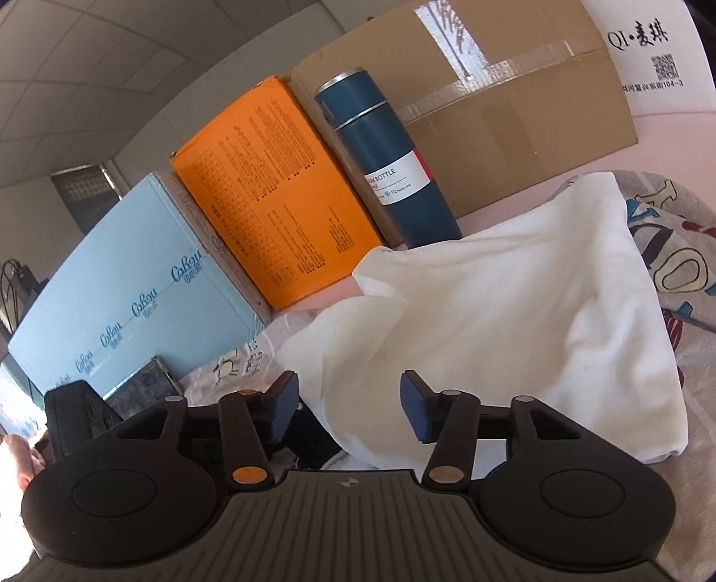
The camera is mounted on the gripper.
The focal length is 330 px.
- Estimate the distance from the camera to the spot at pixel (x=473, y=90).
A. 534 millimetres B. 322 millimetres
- B
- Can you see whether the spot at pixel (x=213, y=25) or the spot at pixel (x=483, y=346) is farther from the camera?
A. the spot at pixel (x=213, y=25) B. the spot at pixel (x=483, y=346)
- A
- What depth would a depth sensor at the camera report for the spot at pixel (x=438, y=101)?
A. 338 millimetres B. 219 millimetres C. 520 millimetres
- A
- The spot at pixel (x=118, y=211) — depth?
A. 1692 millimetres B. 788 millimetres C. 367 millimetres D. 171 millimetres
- C
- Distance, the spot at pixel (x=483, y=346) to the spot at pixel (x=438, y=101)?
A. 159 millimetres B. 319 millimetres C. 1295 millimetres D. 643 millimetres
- B
